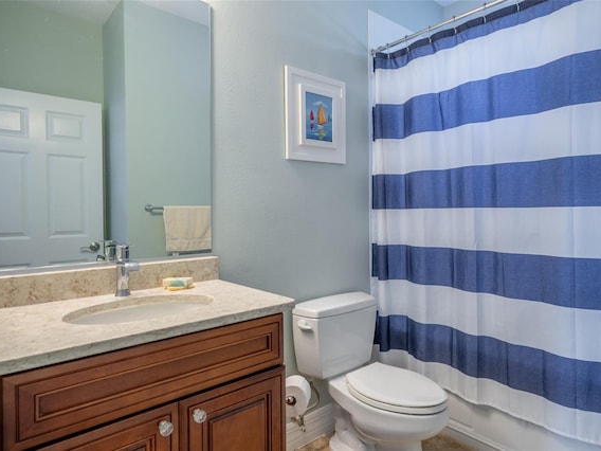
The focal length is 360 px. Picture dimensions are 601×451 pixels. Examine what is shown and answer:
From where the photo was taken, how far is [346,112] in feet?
6.60

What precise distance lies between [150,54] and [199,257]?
807mm

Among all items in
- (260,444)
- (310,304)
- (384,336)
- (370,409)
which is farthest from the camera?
(384,336)

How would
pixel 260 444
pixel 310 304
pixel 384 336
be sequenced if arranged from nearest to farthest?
pixel 260 444 → pixel 310 304 → pixel 384 336

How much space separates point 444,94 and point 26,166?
69.1 inches

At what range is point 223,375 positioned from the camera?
1005 millimetres

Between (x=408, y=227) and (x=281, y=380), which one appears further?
(x=408, y=227)

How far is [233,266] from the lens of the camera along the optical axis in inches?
63.1

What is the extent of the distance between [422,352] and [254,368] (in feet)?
3.82

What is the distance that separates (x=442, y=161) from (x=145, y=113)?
137cm

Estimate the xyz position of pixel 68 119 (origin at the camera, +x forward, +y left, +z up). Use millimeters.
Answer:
(1230, 767, 352)

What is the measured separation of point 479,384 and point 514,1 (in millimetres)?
2041

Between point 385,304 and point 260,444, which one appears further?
point 385,304

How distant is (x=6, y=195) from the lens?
3.74 ft

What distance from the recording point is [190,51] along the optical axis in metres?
1.47

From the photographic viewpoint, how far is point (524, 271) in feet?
4.95

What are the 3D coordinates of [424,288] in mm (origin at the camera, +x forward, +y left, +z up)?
(1880, -658, -332)

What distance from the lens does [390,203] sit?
2.03m

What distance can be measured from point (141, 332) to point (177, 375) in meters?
0.15

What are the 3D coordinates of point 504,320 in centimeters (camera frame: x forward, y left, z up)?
(157, -91, -42)

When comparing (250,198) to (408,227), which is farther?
(408,227)

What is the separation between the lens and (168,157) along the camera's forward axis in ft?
4.76

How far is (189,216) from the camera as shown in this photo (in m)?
1.50
